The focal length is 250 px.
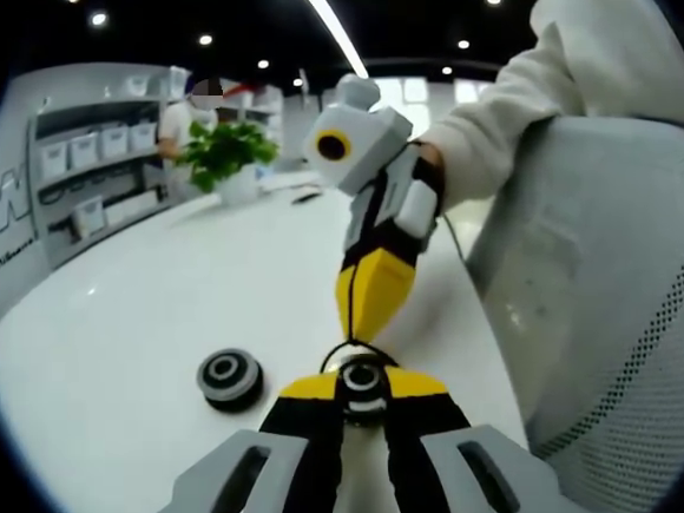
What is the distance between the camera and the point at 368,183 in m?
0.20

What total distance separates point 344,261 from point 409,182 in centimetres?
6.9

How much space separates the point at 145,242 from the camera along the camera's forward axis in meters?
0.53

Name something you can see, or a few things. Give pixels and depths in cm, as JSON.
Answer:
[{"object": "metal wheel", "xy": [362, 380], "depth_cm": 12.4}]

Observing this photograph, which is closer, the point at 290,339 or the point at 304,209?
the point at 290,339

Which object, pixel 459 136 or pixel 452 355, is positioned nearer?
pixel 452 355

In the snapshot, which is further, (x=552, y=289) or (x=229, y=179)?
(x=229, y=179)

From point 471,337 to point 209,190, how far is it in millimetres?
821

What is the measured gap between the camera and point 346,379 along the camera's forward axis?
0.398 feet

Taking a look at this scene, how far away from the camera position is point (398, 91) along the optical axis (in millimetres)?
4211

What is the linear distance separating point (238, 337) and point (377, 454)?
0.14 metres

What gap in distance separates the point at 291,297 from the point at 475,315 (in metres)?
0.17

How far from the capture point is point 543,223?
17.8 centimetres

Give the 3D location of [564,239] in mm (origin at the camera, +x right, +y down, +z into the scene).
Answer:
(184, -14, 147)

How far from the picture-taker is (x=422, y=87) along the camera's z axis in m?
4.07

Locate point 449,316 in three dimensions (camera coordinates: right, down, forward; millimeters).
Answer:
(87, 49, 187)

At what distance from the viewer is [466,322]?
0.18 meters

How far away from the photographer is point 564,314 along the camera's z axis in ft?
0.42
